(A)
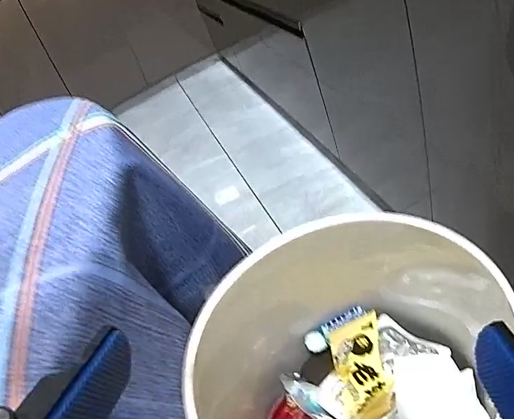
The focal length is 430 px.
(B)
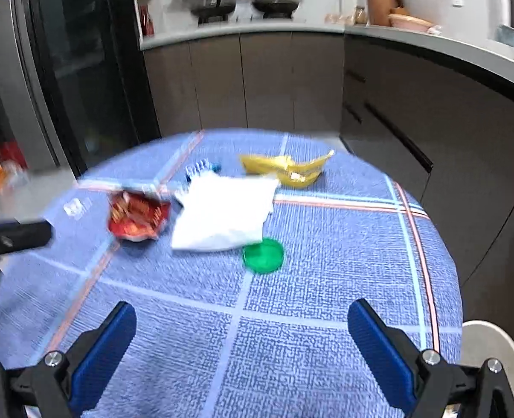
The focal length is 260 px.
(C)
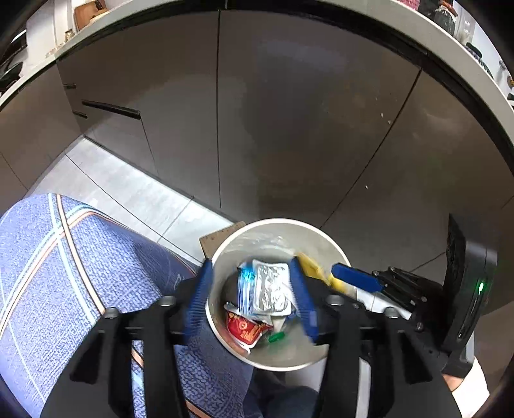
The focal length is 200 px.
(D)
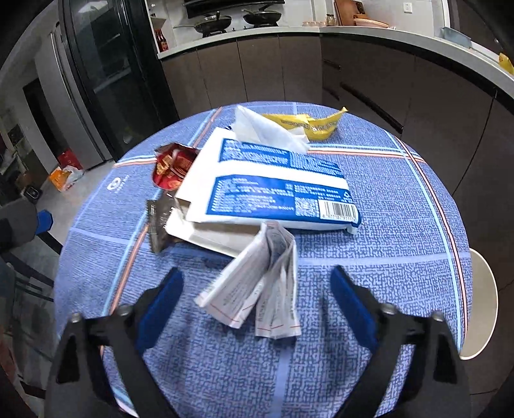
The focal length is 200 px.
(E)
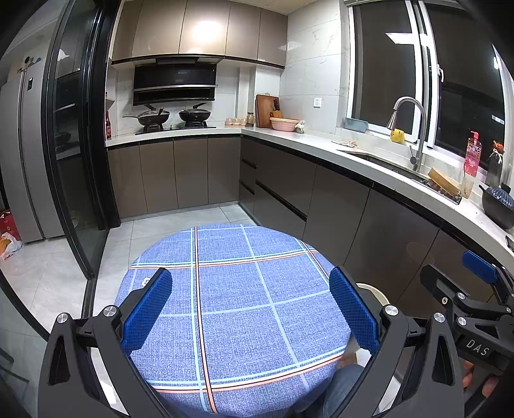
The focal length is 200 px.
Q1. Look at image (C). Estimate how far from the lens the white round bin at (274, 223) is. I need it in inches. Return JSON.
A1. {"estimate_in": 10.2}

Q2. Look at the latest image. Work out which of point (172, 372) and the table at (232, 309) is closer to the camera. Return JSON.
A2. {"estimate": "point (172, 372)"}

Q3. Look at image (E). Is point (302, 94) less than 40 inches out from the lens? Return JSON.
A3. {"estimate": false}

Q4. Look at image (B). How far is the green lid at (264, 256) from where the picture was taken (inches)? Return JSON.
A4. {"estimate_in": 9.4}

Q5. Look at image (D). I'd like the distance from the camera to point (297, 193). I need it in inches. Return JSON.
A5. {"estimate_in": 5.7}

